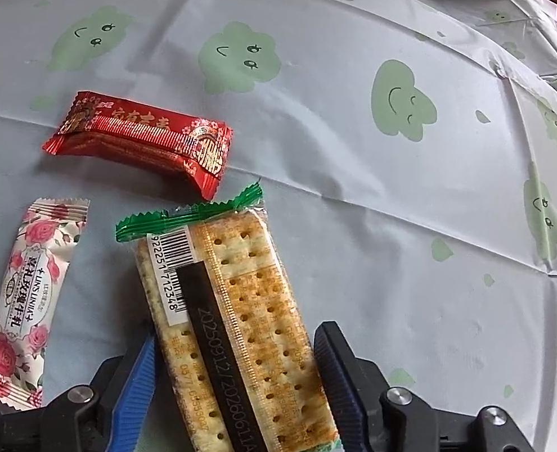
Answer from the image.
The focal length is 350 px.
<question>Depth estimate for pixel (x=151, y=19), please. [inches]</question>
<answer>7</answer>
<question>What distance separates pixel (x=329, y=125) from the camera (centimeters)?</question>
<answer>17</answer>
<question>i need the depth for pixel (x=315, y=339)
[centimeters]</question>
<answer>11</answer>
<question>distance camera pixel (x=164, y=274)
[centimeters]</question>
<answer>11</answer>
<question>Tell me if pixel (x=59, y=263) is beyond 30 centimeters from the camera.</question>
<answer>No.</answer>
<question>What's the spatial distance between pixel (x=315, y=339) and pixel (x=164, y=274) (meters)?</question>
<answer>0.05</answer>
